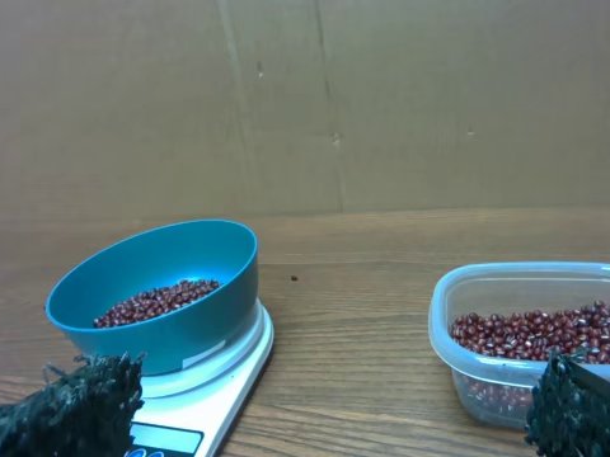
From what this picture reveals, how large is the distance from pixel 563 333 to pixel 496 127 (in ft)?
1.082

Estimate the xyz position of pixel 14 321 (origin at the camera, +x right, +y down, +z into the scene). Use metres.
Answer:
(-0.344, 0.111, 0.520)

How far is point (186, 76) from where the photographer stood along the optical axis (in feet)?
2.098

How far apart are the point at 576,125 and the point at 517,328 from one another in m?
0.340

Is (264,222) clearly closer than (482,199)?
No

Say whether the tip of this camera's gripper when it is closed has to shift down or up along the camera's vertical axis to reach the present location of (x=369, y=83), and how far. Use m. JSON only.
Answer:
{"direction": "up", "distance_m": 0.235}

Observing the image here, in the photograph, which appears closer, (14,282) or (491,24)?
(491,24)

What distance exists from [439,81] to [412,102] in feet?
0.142

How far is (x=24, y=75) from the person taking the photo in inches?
28.64

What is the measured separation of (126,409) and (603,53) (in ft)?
1.960

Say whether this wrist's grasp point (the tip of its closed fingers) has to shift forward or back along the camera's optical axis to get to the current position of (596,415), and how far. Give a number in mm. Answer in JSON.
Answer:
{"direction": "back", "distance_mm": 24}

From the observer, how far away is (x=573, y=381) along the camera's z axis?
7.8 centimetres

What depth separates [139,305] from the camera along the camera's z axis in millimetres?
385

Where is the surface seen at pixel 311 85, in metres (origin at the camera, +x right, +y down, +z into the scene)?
(0.011, -0.204, 0.587)

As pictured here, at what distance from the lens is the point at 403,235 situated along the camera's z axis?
546 mm

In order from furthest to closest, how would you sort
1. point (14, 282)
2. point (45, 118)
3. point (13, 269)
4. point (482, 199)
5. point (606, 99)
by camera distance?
point (45, 118), point (13, 269), point (14, 282), point (482, 199), point (606, 99)

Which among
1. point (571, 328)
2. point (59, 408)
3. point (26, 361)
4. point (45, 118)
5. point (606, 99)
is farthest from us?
point (45, 118)

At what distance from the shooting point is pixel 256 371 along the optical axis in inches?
13.55

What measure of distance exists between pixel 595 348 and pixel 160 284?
383 mm

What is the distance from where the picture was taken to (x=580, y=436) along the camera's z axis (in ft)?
0.250

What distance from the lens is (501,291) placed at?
0.317m

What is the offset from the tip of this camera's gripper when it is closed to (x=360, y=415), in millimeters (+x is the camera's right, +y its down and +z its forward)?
(33, 105, 209)

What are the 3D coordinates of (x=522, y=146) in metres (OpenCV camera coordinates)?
(0.296, -0.111, 0.532)

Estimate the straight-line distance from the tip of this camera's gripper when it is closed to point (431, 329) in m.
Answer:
0.197

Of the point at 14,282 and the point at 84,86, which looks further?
the point at 84,86

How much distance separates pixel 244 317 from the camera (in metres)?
0.343

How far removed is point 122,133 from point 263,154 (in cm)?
25.2
